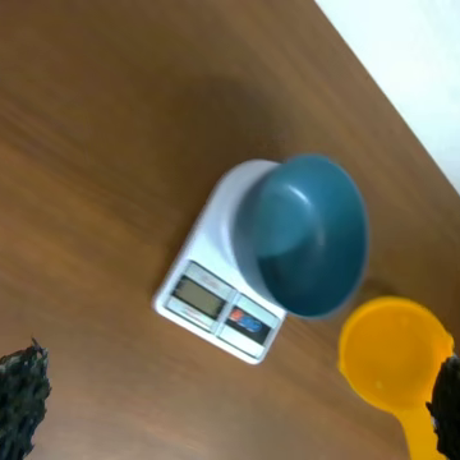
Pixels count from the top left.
The white scale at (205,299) left of the gripper?
(a) No
(b) Yes
b
Is the yellow scoop further left than the gripper is?
(a) Yes
(b) No
b
What forward distance along the gripper's axis separates the fingertips from the yellow scoop?
(a) 61.0 centimeters
(b) 28.2 centimeters
(c) 131.6 centimeters
(d) 13.1 centimeters
d
Would a 10 centimeters advance of the TCP along its approach vector fall short of the white scale?
(a) No
(b) Yes
b
